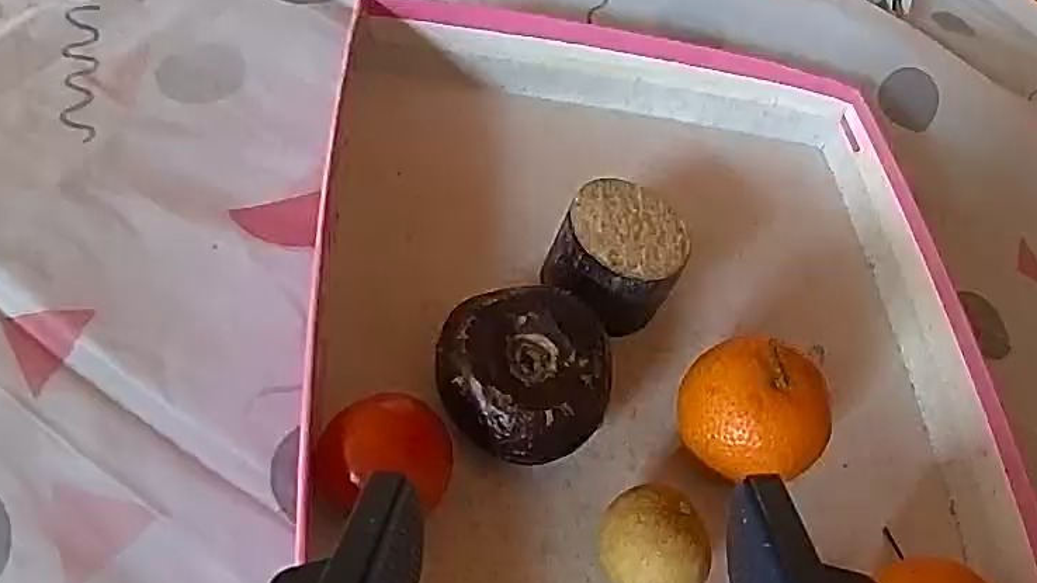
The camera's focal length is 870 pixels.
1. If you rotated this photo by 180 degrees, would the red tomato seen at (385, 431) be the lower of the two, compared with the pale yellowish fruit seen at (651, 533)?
Yes.
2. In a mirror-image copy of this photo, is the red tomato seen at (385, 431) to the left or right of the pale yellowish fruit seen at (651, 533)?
Right.
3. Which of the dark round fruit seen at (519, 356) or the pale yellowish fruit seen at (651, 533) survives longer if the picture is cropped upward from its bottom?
The dark round fruit.
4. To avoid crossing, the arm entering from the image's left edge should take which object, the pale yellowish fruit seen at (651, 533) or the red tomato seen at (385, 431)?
The red tomato.
